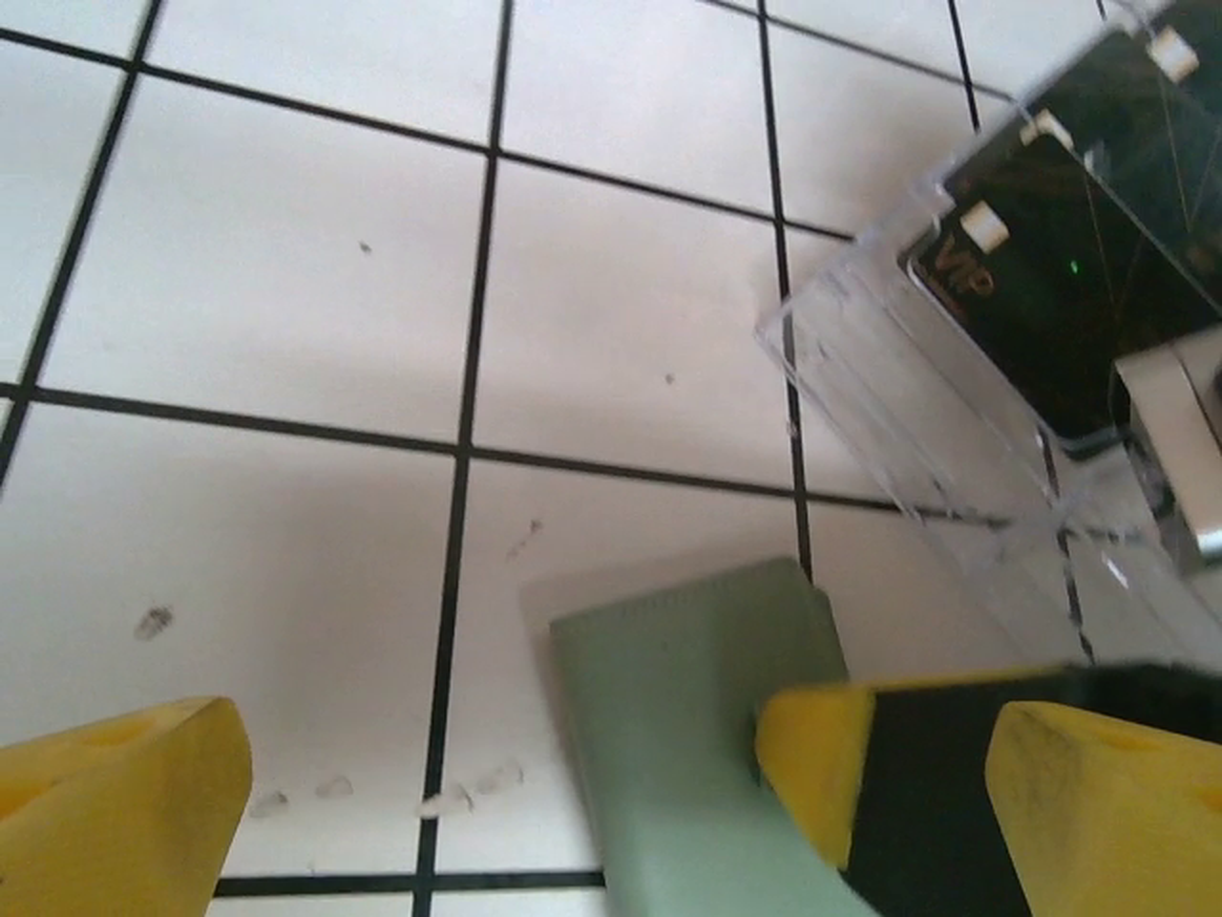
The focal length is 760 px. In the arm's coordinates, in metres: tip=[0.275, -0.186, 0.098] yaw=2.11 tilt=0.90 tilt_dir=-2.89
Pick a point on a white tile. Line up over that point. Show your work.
White tile: at (277, 262)
Spot straight below the gripper: (483, 752)
Offset right in the image ~ -0.062 m
Offset up in the image ~ 0.121 m
Image right, in the arm's axes = (cos(yaw), sin(yaw)) = (cos(2.11), sin(2.11)) = (-0.513, 0.858)
Image up, in the arm's axes = (-sin(yaw), cos(yaw)) = (-0.858, -0.513)
Move = offset right * image right + offset up * image up = -0.062 * (-0.513, 0.858) + 0.121 * (-0.858, -0.513) = (-0.072, -0.115) m
Target = tip + move = (0.275, -0.186) + (-0.072, -0.115) = (0.203, -0.301) m
Distance to move = sqrt((-0.072)**2 + (-0.115)**2) = 0.136 m
Lined up before the move (within 0.02 m)? 0.136 >= 0.02, so no
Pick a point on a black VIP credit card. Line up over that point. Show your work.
Black VIP credit card: at (1037, 262)
Spot straight below the gripper: (483, 752)
Offset right in the image ~ 0.138 m
Offset up in the image ~ 0.127 m
Image right, in the arm's axes = (cos(yaw), sin(yaw)) = (cos(2.11), sin(2.11)) = (-0.513, 0.858)
Image up, in the arm's axes = (-sin(yaw), cos(yaw)) = (-0.858, -0.513)
Move = offset right * image right + offset up * image up = 0.138 * (-0.513, 0.858) + 0.127 * (-0.858, -0.513) = (-0.180, 0.053) m
Target = tip + move = (0.275, -0.186) + (-0.180, 0.053) = (0.095, -0.133) m
Distance to move = sqrt((-0.180)**2 + 0.053**2) = 0.188 m
Lined up before the move (within 0.02 m)? 0.188 >= 0.02, so no
